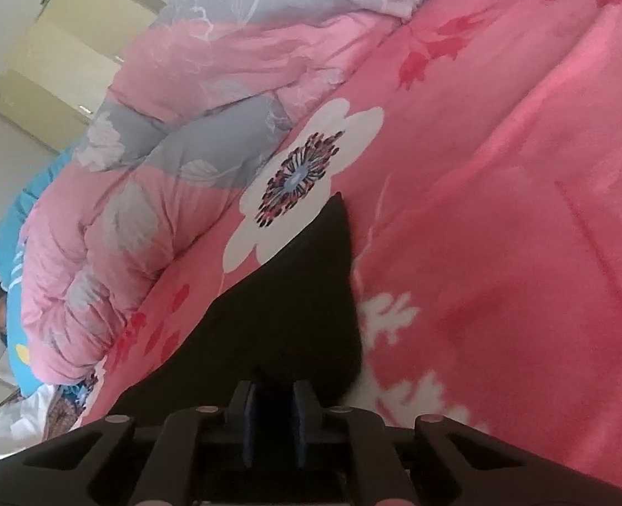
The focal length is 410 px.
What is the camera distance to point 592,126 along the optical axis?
158 mm

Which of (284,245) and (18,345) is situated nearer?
(284,245)

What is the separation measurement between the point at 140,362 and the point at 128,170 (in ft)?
0.943

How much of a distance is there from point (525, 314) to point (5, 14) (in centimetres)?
314.1

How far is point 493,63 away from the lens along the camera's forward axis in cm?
26.7

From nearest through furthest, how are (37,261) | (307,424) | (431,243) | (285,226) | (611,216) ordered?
(307,424)
(611,216)
(431,243)
(285,226)
(37,261)

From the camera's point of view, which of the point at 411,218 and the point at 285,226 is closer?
the point at 411,218

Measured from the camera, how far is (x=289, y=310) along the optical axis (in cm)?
25.9

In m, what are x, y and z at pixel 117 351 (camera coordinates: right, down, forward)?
(-0.329, 0.164, 0.644)

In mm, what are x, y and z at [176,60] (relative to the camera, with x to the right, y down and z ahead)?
(-161, -243, 460)

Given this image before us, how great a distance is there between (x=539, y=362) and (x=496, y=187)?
0.096m

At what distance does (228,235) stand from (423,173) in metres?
0.318

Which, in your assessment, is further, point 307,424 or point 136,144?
point 136,144

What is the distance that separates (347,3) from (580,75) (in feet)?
1.017

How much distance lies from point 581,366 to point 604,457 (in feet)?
0.103

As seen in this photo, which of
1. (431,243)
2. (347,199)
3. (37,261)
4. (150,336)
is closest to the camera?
(431,243)

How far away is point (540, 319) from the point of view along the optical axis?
13.1 cm

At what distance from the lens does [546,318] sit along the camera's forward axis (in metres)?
0.130

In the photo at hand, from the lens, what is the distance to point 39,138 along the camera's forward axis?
6.718 ft

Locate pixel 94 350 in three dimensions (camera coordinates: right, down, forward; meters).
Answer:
(-0.380, 0.167, 0.648)

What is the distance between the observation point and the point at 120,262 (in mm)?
561

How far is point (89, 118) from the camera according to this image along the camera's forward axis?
1954 mm

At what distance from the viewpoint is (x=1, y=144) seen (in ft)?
6.033
